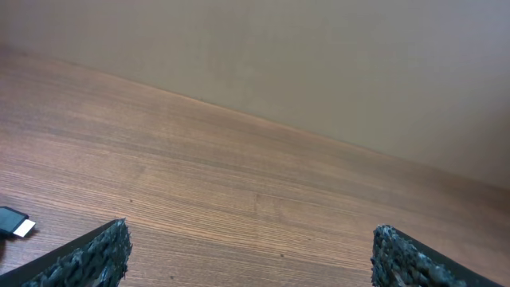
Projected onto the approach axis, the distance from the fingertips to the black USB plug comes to 0.10 m.
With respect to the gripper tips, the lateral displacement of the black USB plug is 0.22 m left.
